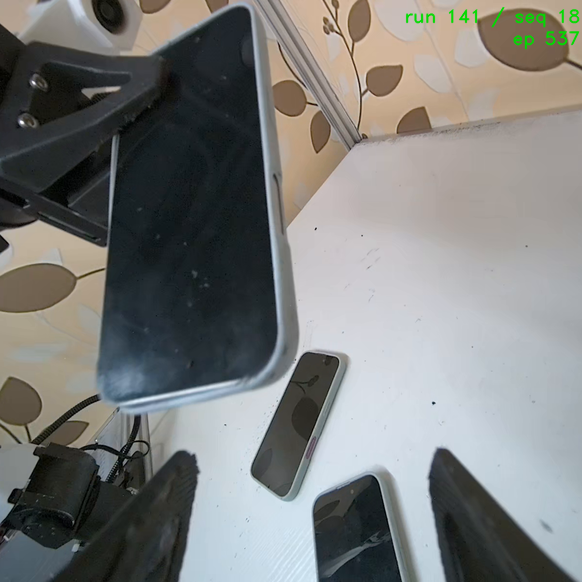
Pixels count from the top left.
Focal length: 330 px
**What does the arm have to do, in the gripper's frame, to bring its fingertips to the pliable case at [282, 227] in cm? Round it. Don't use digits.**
one centimetre to the left, six centimetres up and four centimetres forward

